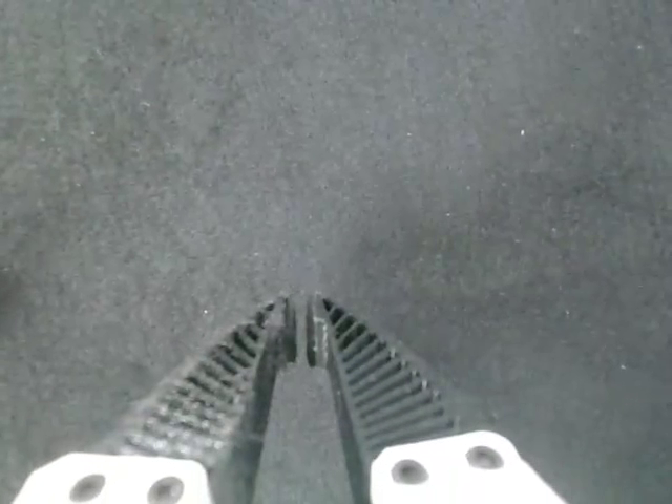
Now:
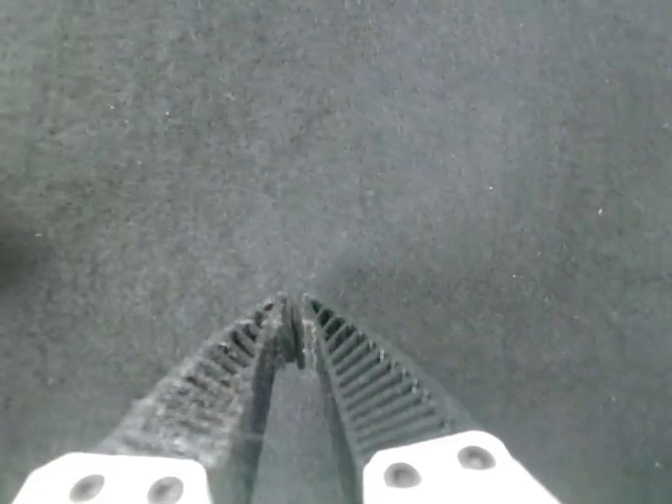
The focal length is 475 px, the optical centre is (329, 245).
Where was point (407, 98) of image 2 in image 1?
[312, 66]
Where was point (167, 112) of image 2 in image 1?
[92, 132]
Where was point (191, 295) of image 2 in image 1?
[150, 295]
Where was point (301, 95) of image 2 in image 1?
[211, 87]
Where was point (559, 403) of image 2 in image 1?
[510, 327]
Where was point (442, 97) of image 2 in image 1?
[345, 57]
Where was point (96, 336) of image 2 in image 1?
[75, 348]
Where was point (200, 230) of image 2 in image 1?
[145, 234]
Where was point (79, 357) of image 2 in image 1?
[65, 369]
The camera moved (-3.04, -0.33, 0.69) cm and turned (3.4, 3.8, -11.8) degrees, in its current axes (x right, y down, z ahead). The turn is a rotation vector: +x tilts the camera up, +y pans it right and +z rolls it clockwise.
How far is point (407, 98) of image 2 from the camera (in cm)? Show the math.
Same point in image 1: (312, 66)
Lens distortion: small
With the camera's turn undone = (312, 66) rotated by (-3.4, -3.8, 11.8) degrees = (315, 94)
Disparity in x = 315 − 407 = -92 px
Pixels from centre = 315 − 329 = -14 px
Depth = (focal length × move right − pixels from centre × move ahead) / disparity = (475 × (-3.04) − (-14) × 0.69) / (-92) = (-1444 − (-9.66)) / (-92) = -1434.34 / (-92) = 15.6 cm
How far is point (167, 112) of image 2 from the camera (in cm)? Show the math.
Same point in image 1: (92, 132)
Lens distortion: small
With the camera's turn undone = (92, 132) rotated by (-3.4, -3.8, 11.8) degrees = (82, 108)
Disparity in x = 82 − 167 = -85 px
Pixels from centre = 82 − 329 = -247 px
Depth = (focal length × move right − pixels from centre × move ahead) / disparity = (475 × (-3.04) − (-247) × 0.69) / (-85) = (-1444 − (-170.43)) / (-85) = -1273.57 / (-85) = 15.0 cm
